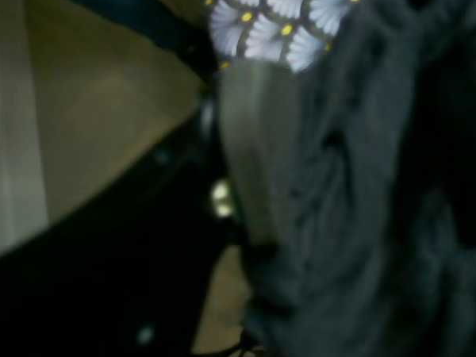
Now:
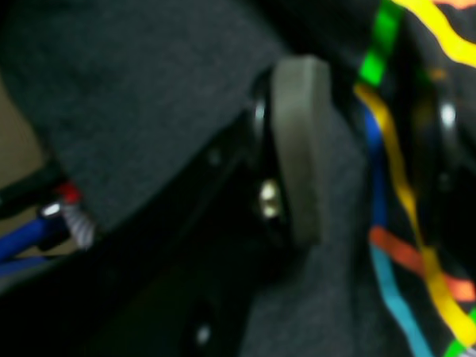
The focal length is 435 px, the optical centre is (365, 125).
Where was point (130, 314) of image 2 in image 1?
on the gripper
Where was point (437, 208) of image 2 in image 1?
on the gripper
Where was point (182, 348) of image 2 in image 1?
on the gripper
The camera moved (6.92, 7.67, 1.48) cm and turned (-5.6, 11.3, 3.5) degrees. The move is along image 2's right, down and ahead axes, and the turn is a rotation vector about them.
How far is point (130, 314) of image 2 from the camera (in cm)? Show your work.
Match in image 1: it moves with the camera, so can't triangulate
Estimated depth ≈ 5.3 cm
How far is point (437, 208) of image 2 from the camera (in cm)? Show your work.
Match in image 1: it moves with the camera, so can't triangulate
Estimated depth ≈ 9.1 cm
